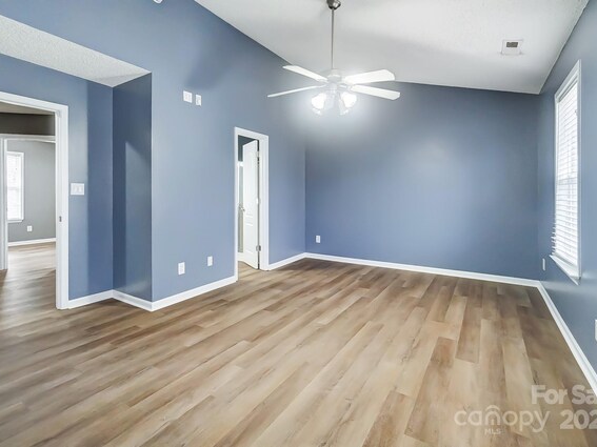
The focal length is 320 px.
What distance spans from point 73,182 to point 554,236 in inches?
207

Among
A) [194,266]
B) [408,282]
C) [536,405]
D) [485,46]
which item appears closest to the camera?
[536,405]

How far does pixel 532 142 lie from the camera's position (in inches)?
171

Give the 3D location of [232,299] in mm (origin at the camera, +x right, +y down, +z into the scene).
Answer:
(-793, 910, 3841)

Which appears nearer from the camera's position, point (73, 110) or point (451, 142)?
point (73, 110)

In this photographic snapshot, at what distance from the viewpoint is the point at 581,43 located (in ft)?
7.92

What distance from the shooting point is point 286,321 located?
10.5 feet

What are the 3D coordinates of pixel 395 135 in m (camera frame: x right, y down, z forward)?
(1.61, -1.47, 5.29)

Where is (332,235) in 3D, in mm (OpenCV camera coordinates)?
(638, 220, 6006)

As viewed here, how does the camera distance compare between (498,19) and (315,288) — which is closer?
(498,19)

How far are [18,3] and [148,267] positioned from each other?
239 centimetres

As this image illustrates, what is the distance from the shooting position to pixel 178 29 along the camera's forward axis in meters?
3.54

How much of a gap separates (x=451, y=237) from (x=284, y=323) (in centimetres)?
320

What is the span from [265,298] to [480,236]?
3.32m

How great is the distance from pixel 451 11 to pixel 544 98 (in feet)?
6.71

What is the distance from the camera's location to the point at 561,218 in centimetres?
315

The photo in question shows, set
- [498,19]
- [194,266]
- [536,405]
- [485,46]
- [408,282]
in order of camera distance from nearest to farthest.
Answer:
1. [536,405]
2. [498,19]
3. [485,46]
4. [194,266]
5. [408,282]

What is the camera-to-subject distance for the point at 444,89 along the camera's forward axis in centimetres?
485

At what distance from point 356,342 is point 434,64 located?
345 cm

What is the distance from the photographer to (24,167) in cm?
781

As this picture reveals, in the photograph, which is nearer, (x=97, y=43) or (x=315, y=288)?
(x=97, y=43)

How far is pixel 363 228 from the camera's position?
5.69 metres

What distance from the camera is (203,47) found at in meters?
3.83
